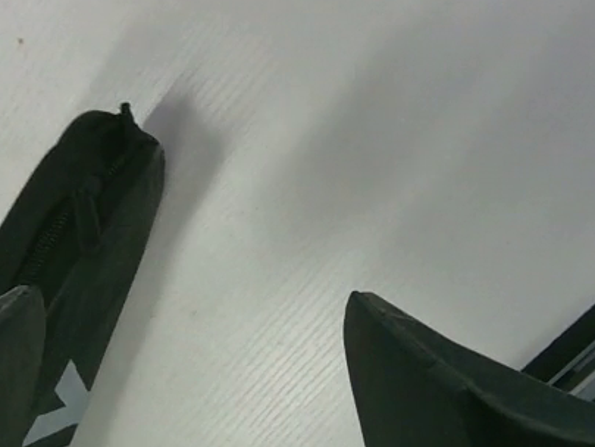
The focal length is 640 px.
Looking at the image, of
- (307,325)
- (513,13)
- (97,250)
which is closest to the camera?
(97,250)

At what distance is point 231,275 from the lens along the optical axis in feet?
1.019

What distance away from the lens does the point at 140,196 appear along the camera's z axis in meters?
0.272

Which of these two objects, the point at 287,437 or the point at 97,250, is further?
the point at 287,437

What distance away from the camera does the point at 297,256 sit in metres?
0.308

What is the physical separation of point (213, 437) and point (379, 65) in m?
0.201

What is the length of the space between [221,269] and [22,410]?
19.0cm

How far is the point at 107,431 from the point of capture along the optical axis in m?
0.330

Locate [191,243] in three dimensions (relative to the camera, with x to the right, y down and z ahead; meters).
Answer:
(-0.052, 0.010, 0.308)

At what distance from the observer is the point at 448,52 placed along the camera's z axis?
28.8cm

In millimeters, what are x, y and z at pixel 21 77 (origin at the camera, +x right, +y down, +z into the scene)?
(-135, -72, 295)

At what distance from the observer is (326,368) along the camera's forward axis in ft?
1.043

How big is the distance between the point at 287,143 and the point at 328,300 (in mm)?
78

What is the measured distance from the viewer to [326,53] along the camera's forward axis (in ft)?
0.949

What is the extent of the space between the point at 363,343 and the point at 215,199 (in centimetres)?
18.2

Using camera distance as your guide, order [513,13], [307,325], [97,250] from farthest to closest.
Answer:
[307,325], [513,13], [97,250]

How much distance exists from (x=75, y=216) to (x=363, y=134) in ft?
0.437

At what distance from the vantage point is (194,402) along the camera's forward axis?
1.064 ft

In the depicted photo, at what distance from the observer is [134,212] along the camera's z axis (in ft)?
0.889

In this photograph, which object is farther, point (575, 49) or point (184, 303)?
point (184, 303)

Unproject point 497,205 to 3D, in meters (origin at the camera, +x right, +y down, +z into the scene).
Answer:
(0.087, -0.008, 0.300)

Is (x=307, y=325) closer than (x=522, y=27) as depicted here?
No

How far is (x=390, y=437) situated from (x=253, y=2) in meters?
0.221
